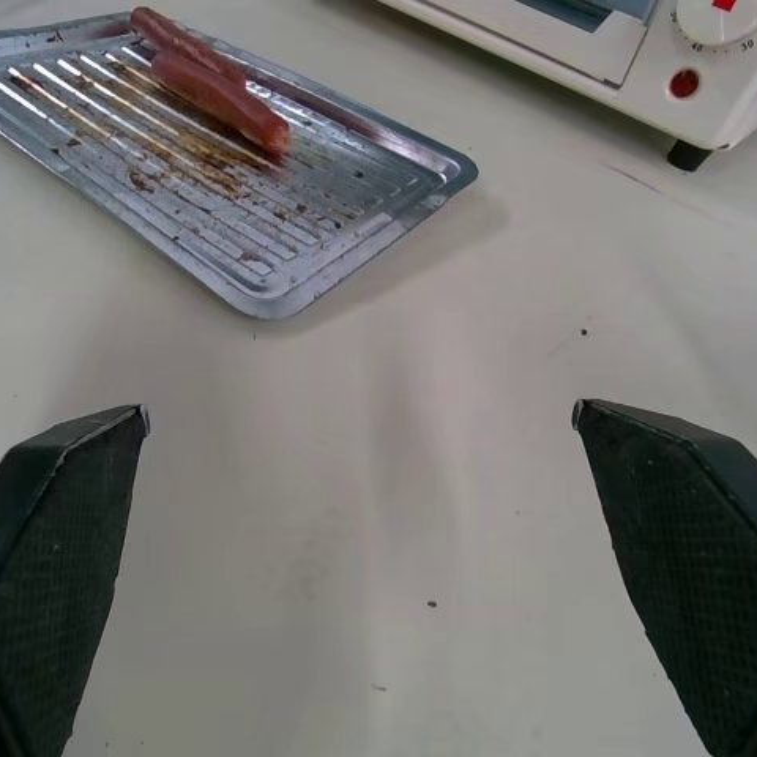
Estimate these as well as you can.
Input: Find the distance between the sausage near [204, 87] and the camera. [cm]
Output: 29.2
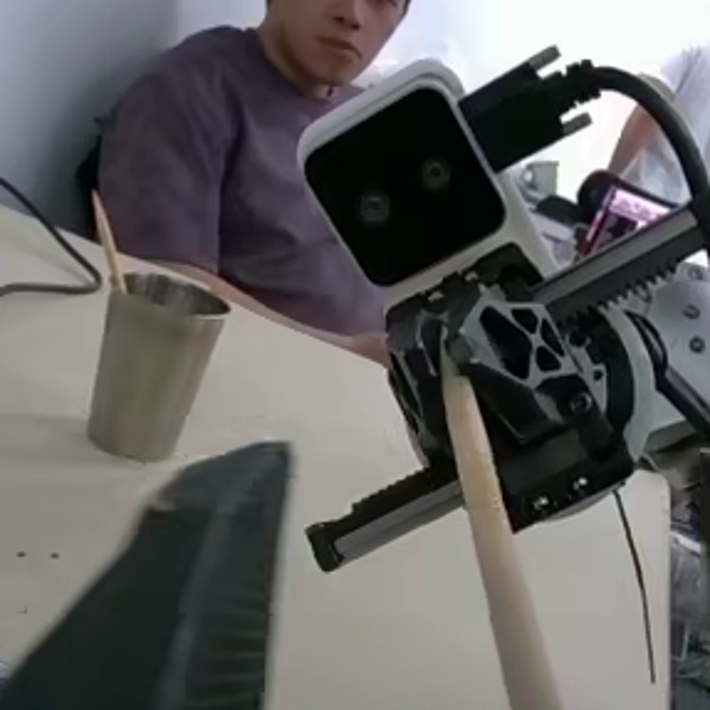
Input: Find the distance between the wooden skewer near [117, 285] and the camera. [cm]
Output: 47.3
